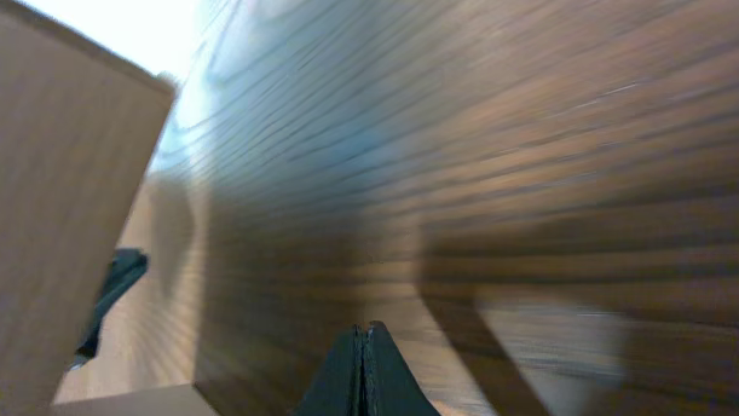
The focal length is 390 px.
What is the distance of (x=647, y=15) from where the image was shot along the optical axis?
7.6cm

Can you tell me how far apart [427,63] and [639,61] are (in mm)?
59

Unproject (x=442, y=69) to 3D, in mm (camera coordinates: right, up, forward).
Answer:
(21, 41, 116)

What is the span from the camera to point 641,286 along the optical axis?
7.2 cm

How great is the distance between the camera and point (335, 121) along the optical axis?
15.8 cm

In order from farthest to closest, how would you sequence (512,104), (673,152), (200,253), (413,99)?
(200,253) → (413,99) → (512,104) → (673,152)

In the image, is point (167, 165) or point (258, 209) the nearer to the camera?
point (258, 209)

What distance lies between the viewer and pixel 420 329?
112mm

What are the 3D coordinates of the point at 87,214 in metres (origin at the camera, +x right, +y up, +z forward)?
(-0.062, -0.001, 0.084)

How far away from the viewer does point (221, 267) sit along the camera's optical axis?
0.241 m

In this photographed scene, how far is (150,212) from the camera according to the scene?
442 millimetres

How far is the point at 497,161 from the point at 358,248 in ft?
0.195

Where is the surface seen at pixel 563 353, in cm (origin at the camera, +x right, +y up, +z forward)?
(4.0, -3.0, 8.1)

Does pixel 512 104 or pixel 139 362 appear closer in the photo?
pixel 512 104

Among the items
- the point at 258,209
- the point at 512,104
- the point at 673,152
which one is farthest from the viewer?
the point at 258,209

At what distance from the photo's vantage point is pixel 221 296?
0.775ft

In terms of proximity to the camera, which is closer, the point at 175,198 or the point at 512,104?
the point at 512,104

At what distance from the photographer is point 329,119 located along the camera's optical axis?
0.162 m

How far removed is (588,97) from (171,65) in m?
0.457

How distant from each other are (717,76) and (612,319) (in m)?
0.046

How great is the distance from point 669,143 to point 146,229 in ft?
1.601

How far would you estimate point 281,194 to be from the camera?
18.9 centimetres

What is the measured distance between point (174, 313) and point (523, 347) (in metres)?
0.308
